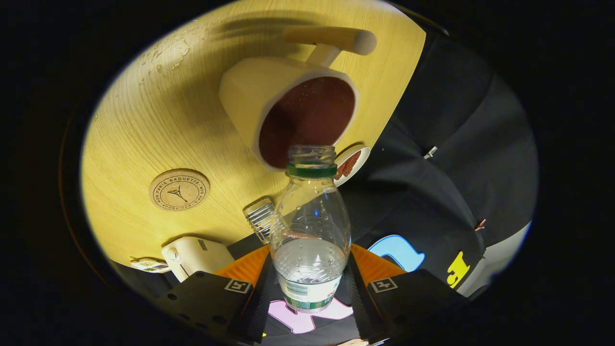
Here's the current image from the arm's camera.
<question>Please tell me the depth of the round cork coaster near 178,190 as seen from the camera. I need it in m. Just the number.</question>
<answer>0.156</answer>
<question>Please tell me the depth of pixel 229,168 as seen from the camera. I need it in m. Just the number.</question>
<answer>0.206</answer>
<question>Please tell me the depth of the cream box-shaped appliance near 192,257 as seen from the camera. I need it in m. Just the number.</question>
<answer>0.195</answer>
